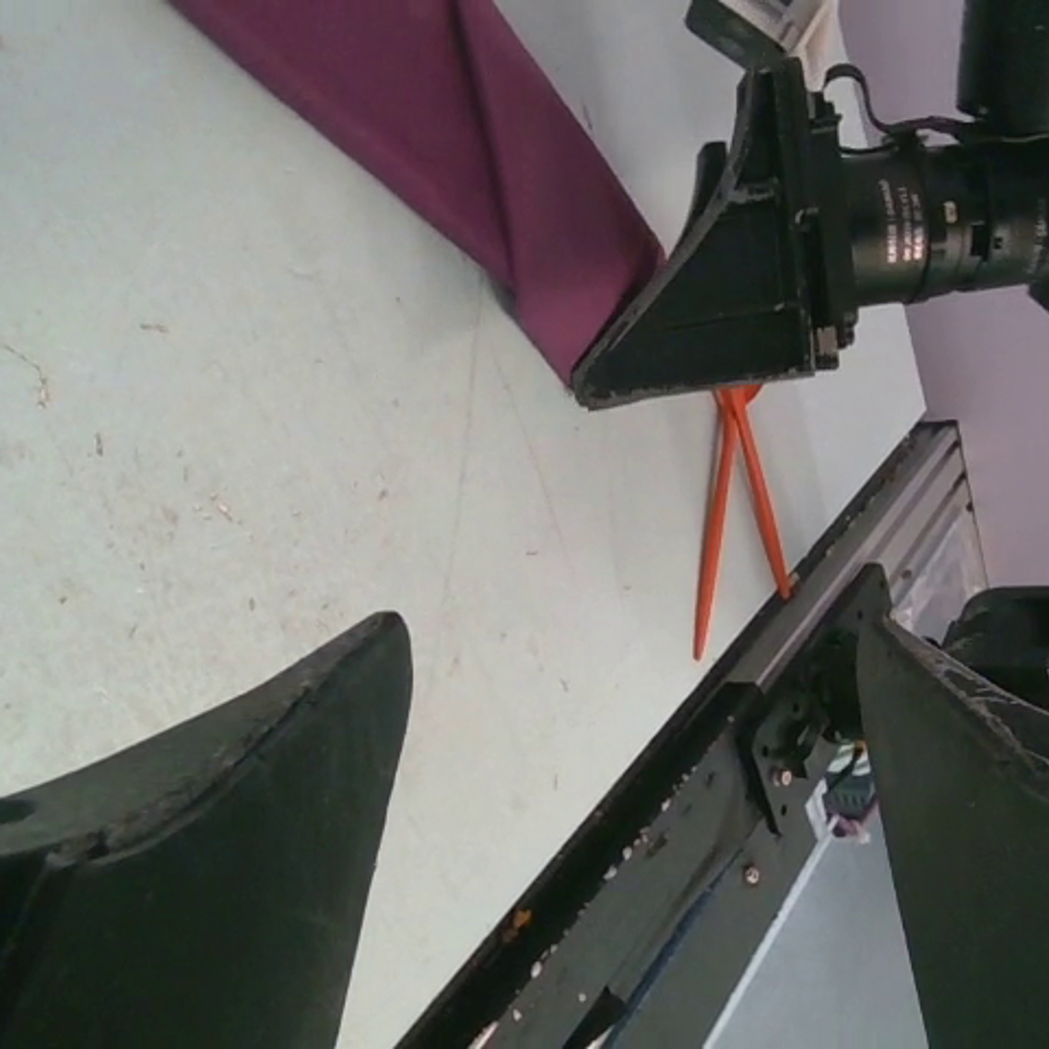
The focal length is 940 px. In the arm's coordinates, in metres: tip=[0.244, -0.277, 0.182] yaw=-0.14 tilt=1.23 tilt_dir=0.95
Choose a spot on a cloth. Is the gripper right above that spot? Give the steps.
Cloth: pixel (411, 77)
Where the gripper would land: (128, 638)
Offset right in the picture ≈ 0.082 m
Offset up in the picture ≈ 0.198 m
Picture right, in the arm's axes = (cos(yaw), sin(yaw)) = (cos(-0.14), sin(-0.14)) = (0.990, -0.140)
Picture up, in the arm's axes = (-sin(yaw), cos(yaw)) = (0.140, 0.990)
Move = offset right × picture right + offset up × picture up = 0.082 × (0.990, -0.140) + 0.198 × (0.140, 0.990) = (0.109, 0.185) m
Target = tip + move = (0.244, -0.277) + (0.109, 0.185) = (0.353, -0.092) m
Distance to move = √(0.109² + 0.185²) = 0.215 m
Lined up (within 0.02 m)? 0.215 ≥ 0.02, so no
